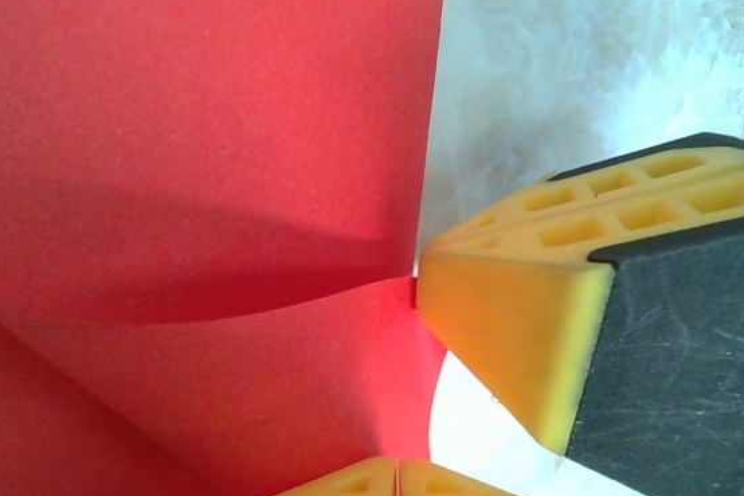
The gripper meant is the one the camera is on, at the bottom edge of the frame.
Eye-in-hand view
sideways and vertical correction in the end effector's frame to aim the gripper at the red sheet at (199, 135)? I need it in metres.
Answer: Left 0.032 metres, then up 0.058 metres
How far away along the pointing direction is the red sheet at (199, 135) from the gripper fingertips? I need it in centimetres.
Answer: 1.6 centimetres
